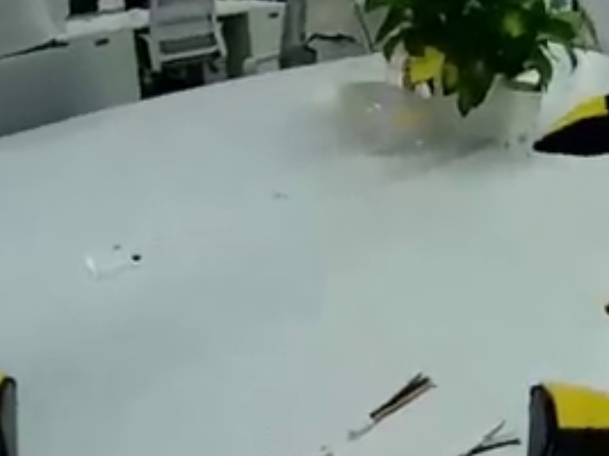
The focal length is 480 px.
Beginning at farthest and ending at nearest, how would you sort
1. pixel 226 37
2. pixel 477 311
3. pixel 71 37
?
pixel 226 37
pixel 71 37
pixel 477 311

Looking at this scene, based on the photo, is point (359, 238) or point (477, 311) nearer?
point (477, 311)

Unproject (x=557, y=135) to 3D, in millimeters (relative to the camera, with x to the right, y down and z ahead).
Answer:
(129, -43, 216)

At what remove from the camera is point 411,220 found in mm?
568

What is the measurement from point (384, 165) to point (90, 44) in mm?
2604

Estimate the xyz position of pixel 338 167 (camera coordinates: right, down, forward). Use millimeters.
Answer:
(50, -88, 703)

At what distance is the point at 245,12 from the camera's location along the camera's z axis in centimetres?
338.0

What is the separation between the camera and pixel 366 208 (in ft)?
1.96

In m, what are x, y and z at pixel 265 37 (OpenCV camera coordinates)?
(-0.301, -1.485, 3.546)

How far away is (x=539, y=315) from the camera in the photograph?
410 millimetres

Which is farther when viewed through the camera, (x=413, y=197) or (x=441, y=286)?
(x=413, y=197)

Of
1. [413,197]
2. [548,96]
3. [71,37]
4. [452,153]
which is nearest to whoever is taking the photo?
[413,197]

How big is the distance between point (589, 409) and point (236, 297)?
0.39m

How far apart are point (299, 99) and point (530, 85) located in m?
0.51

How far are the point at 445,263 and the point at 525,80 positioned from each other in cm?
39.0

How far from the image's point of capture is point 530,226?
541 millimetres

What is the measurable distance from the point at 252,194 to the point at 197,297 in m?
0.22

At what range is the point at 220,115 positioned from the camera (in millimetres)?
934

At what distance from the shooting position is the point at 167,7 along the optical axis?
2.96 metres

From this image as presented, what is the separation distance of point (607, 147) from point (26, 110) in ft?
3.55

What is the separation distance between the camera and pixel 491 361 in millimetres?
371

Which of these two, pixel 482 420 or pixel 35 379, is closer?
pixel 482 420

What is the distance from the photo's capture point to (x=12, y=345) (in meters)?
0.38
